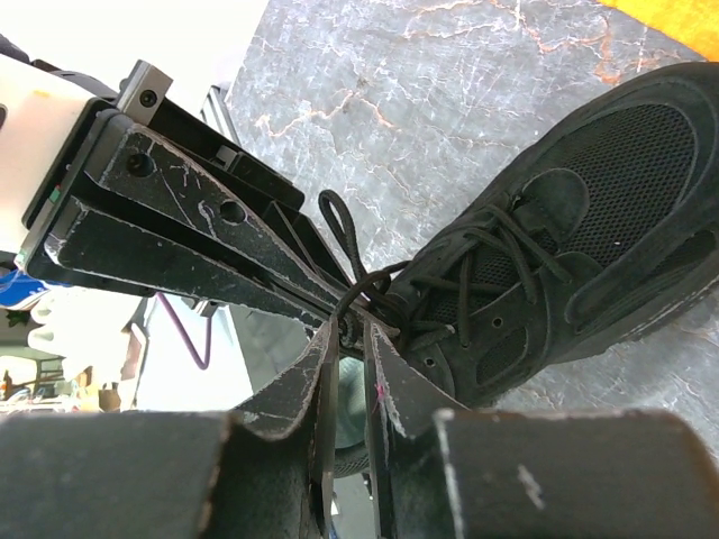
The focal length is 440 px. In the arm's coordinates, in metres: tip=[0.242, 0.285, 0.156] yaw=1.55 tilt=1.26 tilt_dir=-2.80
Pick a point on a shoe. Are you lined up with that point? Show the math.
Shoe: pixel (585, 247)
Spot straight below the gripper: (432, 337)
Offset right in the image ≈ 0.051 m
Offset up in the image ≈ 0.032 m
Image right, in the arm's axes = (cos(yaw), sin(yaw)) = (cos(1.55), sin(1.55)) = (0.021, 1.000)
Image up, in the arm's axes = (-sin(yaw), cos(yaw)) = (-1.000, 0.021)
Move = offset right · image right + offset up · image up = 0.051 · (0.021, 1.000) + 0.032 · (-1.000, 0.021) = (-0.031, 0.052) m
Goal = tip + move = (0.242, 0.285) + (-0.031, 0.052) = (0.211, 0.337) m
Distance to move = √((-0.031)² + 0.052²) = 0.061 m
Lined up (within 0.02 m)? 0.061 ≥ 0.02, so no
